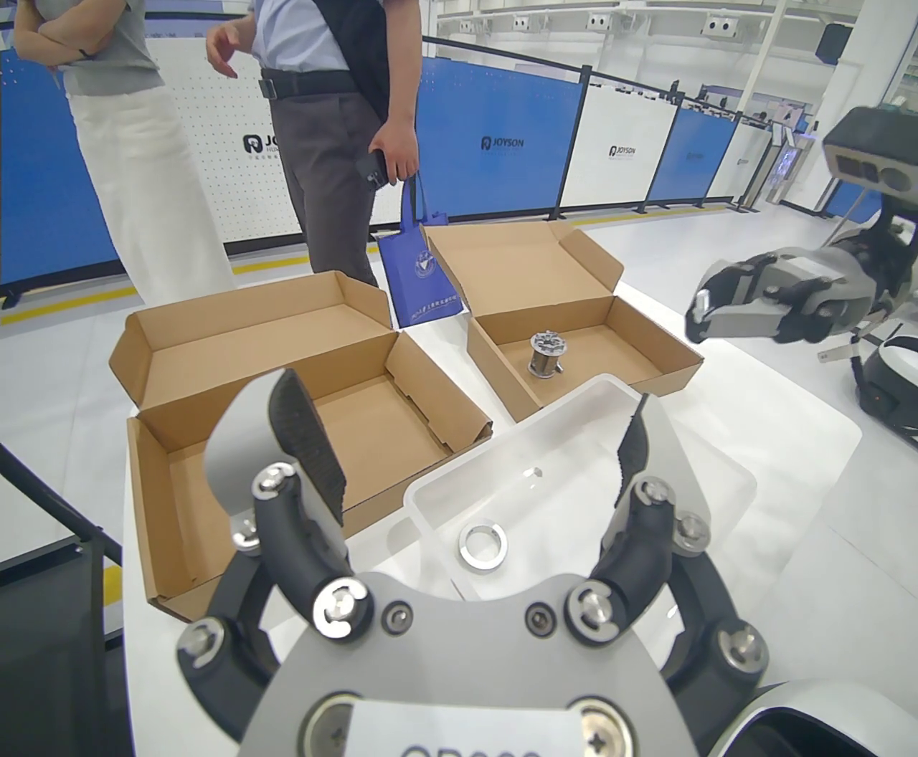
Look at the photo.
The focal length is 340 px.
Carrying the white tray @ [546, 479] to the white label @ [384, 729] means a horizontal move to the left in the frame.
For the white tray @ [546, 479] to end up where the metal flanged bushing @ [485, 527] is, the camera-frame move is 7.9 centimetres to the left, 3.5 centimetres down and 5.6 centimetres back.
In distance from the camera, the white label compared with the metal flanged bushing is closer.
